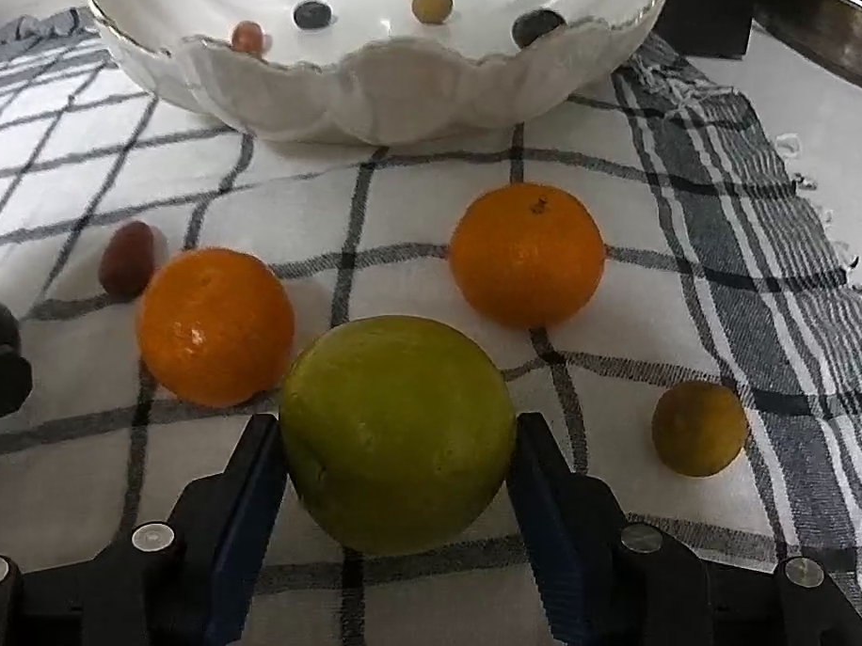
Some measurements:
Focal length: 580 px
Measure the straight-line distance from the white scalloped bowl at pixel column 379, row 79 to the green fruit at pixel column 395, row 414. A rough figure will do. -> 109 millimeters
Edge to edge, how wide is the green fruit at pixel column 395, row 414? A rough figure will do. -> 44 millimeters
